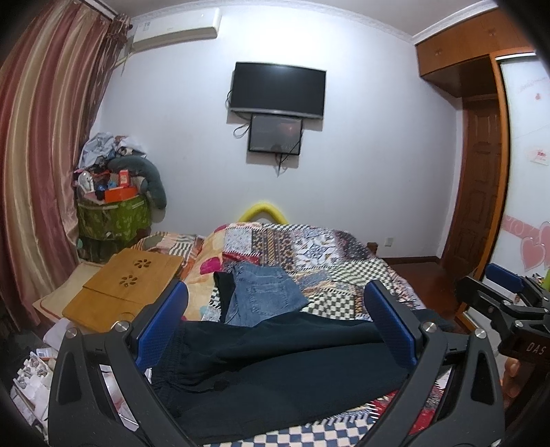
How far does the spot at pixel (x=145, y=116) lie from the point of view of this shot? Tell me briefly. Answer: I'd say 55.1 in.
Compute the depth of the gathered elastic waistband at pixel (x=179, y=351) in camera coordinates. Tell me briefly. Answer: I'd say 14.1 in.
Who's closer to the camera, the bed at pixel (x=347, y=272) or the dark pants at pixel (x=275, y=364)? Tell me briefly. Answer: The dark pants, I think.
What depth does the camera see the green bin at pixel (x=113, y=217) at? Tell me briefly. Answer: 46.9 in, roughly.
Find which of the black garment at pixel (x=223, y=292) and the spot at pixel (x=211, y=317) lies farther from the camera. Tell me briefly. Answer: The black garment at pixel (x=223, y=292), by depth.
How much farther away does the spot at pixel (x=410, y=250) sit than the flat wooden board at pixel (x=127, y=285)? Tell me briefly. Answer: Roughly 56.1 in farther from the camera.
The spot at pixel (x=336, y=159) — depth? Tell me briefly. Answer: I'd estimate 65.5 in.
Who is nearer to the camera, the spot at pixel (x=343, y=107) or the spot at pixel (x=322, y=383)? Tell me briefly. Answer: The spot at pixel (x=322, y=383) is closer to the camera.
